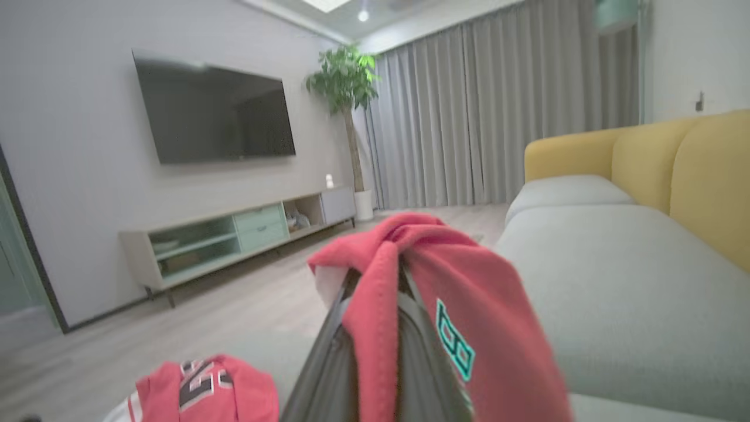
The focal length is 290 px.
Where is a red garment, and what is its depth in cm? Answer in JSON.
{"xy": [212, 390], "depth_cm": 33.3}
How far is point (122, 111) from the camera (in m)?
1.75
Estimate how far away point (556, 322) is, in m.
0.49
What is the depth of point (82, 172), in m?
1.60
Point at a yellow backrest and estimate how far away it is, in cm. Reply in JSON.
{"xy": [647, 145], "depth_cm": 131.2}
